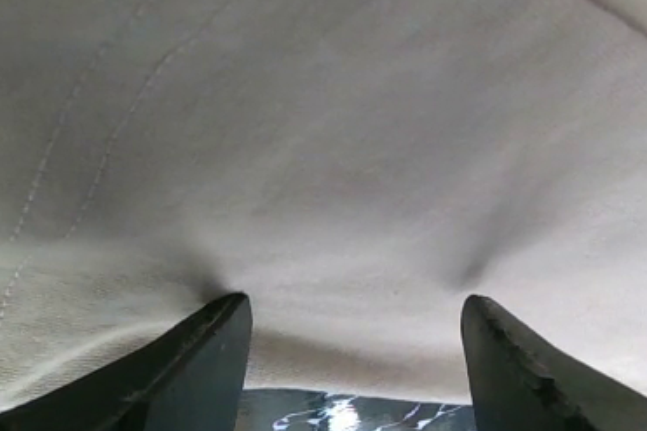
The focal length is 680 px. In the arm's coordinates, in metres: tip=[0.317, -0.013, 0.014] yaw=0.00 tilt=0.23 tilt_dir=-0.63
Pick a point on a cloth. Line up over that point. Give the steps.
Cloth: at (358, 60)
Going straight down, the gripper lands at: (349, 301)
Gap right in the picture ≈ 0.002 m
Gap up in the picture ≈ 0.069 m
Picture right, in the arm's axes = (cos(yaw), sin(yaw)) = (cos(0.00), sin(0.00)) = (1.000, 0.000)
Picture up, in the arm's axes = (-sin(yaw), cos(yaw)) = (0.000, 1.000)
Move = gap right × picture right + gap up × picture up = 0.002 × (1.000, 0.000) + 0.069 × (0.000, 1.000) = (0.002, 0.069) m
Goal = tip + move = (0.317, -0.013) + (0.002, 0.069) = (0.319, 0.056) m
Length of the move = √(0.002² + 0.069²) = 0.069 m
Lined up before the move (within 0.02 m)? 0.069 ≥ 0.02, so no
